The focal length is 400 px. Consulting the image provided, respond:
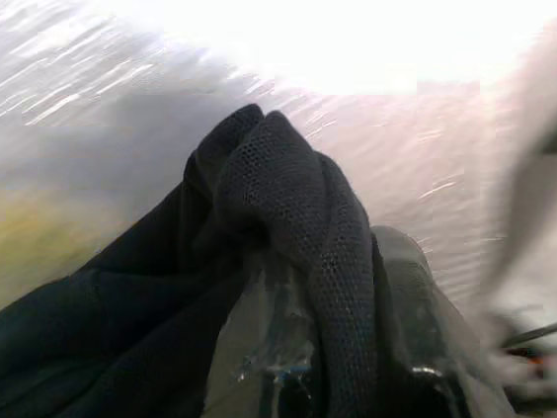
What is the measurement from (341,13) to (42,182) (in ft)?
0.379

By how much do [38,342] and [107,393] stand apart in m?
0.037

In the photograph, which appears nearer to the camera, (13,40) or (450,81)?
(13,40)

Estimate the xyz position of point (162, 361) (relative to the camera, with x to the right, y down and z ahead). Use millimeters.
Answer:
(-28, 37, 99)

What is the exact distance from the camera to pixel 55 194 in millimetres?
126

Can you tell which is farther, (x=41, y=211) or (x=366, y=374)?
(x=41, y=211)

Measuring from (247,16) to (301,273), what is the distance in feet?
0.332

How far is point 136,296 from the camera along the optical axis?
121mm

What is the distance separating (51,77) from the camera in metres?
0.112

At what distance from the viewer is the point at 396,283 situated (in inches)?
2.50

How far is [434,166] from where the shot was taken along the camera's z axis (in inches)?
7.21

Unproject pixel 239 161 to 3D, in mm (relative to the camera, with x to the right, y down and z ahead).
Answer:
(-7, -9, 75)

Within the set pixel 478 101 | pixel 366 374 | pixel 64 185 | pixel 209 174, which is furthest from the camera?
pixel 478 101

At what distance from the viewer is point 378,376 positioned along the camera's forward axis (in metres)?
0.058

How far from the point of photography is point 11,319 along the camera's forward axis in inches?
4.99

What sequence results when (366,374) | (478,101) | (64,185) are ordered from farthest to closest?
(478,101)
(64,185)
(366,374)

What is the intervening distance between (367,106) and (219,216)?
0.099 m

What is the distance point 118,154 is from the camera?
0.128 meters

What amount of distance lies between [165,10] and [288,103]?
49 mm

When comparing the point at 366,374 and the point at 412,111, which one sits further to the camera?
the point at 412,111

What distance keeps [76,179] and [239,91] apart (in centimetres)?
5.9

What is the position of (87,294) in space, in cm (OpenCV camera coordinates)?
(-5.8, 2.6, 12.4)

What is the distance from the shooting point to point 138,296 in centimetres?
12.1
